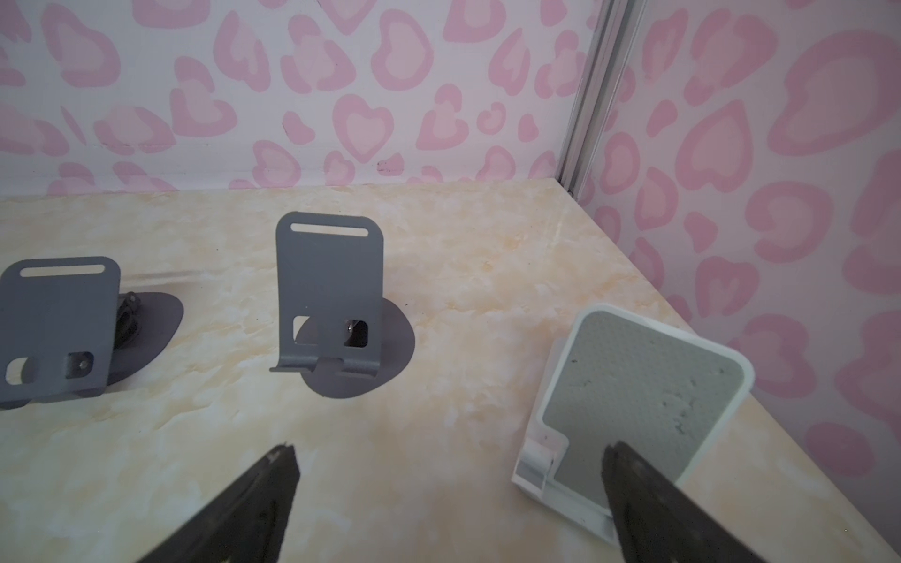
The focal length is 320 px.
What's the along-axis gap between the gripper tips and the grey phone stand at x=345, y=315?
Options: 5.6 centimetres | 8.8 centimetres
8.8 centimetres
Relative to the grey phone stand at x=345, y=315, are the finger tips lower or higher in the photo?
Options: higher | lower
lower
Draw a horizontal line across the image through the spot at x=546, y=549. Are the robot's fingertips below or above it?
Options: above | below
above
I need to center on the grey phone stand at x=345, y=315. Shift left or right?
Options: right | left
left
